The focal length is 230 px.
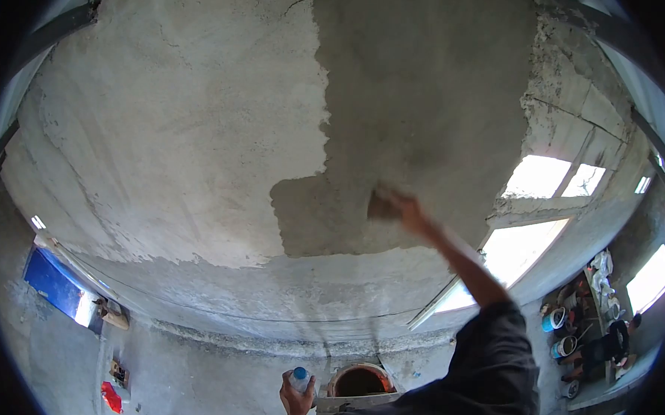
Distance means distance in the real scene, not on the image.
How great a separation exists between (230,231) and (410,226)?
23.40 inches

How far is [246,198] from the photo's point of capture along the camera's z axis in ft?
2.099

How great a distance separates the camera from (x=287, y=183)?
0.603 meters

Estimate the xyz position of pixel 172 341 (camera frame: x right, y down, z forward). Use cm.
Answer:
(-202.3, 168.4, 200.3)

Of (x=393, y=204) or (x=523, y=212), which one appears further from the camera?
(x=523, y=212)

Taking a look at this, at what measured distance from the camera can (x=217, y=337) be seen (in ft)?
7.215

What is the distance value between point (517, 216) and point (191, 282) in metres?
1.702

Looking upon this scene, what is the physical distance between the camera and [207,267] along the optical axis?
0.951m

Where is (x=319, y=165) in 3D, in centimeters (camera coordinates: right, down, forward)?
(-3.3, -10.5, 56.3)

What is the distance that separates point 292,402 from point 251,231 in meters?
0.555

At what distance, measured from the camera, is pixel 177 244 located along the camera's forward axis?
0.807 meters

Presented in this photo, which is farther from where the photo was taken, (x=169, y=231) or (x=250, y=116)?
(x=169, y=231)

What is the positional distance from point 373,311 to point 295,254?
2.781 feet

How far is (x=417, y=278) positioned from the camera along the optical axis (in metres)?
1.077

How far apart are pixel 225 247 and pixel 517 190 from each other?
46.95 inches

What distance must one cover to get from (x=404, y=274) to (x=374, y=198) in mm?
670

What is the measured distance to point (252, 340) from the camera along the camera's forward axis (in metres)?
2.255

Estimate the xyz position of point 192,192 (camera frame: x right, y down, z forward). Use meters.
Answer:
(-0.426, -0.047, 0.608)

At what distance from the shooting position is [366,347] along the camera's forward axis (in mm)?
2202

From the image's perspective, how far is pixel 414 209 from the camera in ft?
1.479

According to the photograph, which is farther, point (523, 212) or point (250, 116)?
point (523, 212)
